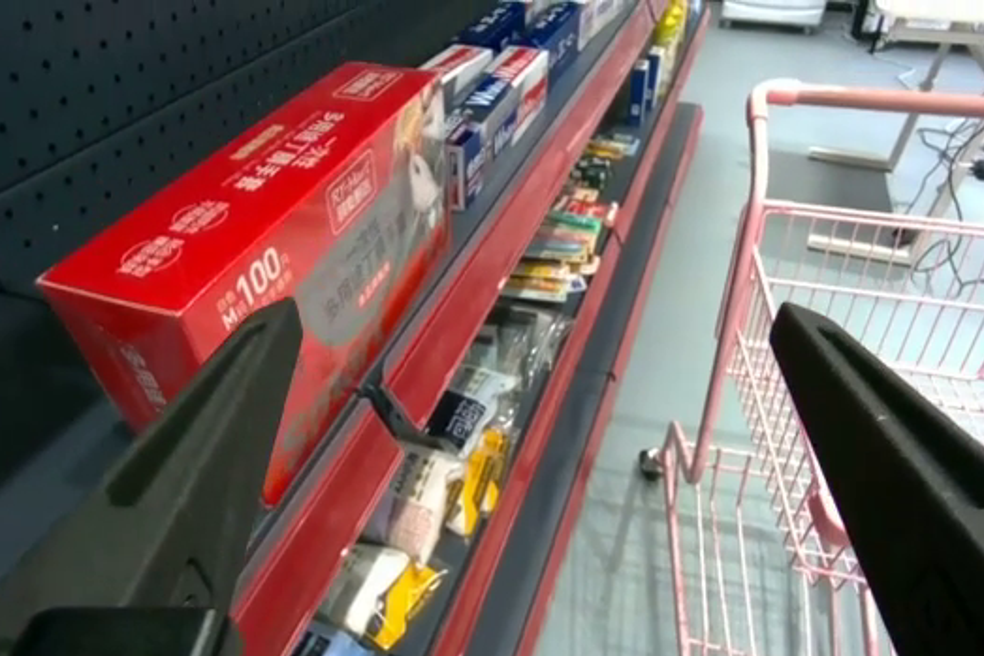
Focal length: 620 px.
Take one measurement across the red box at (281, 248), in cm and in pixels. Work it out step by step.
Real size ≈ 12.5 cm
Endpoints: (214, 152), (365, 366)
Apparent size = sqrt((365 - 214)^2 + (366 - 152)^2) = 262 px
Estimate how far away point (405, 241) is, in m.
0.352
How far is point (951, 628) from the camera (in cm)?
8.5
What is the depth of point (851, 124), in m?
2.465
